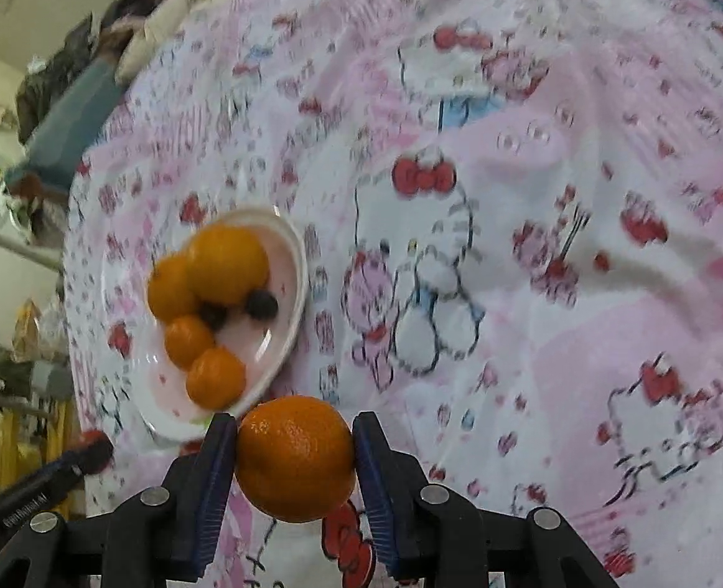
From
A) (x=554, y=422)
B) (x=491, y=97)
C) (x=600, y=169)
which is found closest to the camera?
(x=554, y=422)

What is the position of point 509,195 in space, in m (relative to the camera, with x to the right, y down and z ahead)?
(0.085, -0.056, 0.203)

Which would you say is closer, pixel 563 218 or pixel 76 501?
pixel 563 218

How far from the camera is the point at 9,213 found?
70.09 inches

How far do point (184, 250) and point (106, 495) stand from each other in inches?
9.92

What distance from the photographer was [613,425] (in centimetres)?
13.4

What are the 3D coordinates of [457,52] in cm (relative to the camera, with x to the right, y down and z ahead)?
(8.7, -19.8, 26.4)

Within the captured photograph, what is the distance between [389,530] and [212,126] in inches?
19.92

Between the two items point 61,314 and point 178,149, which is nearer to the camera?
point 178,149

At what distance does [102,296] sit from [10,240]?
8.164 feet

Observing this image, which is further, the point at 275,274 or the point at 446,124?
the point at 275,274

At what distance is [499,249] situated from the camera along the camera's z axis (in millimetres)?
201

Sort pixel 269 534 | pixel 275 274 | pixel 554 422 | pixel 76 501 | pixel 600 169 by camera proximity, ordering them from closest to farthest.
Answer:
pixel 554 422 < pixel 600 169 < pixel 269 534 < pixel 275 274 < pixel 76 501

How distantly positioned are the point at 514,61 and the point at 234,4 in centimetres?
57.6

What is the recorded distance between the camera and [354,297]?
0.748 ft

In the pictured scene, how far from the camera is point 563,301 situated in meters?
0.18

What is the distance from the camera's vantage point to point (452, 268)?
20.0 cm

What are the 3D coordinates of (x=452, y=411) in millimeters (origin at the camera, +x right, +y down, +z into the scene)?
(46, 55, 177)

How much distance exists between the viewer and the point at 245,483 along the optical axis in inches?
4.01

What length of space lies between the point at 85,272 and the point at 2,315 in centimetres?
215.8

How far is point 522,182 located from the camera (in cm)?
20.2

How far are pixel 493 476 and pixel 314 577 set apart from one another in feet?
0.36

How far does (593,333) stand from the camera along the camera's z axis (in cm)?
16.0
